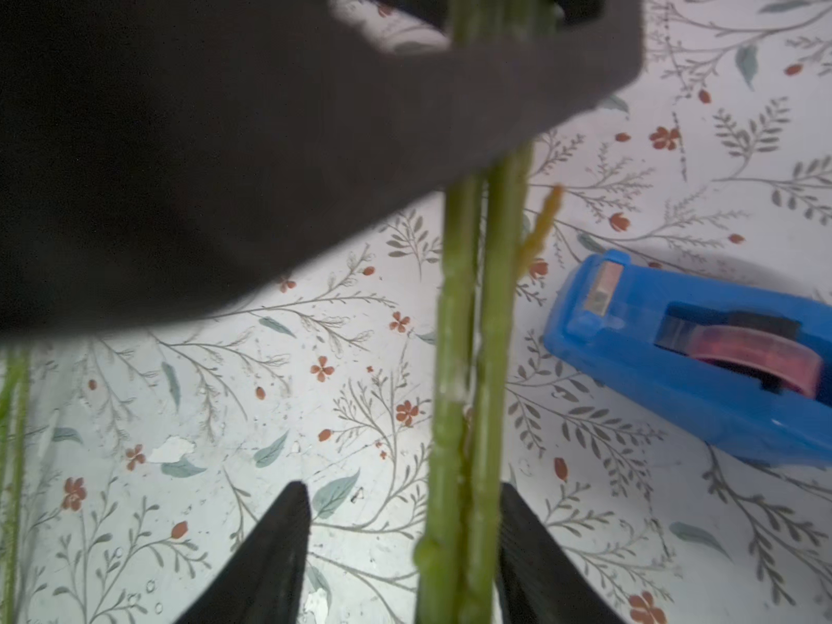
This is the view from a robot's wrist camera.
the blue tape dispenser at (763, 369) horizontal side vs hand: right
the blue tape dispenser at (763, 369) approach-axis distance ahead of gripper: 0.043 m
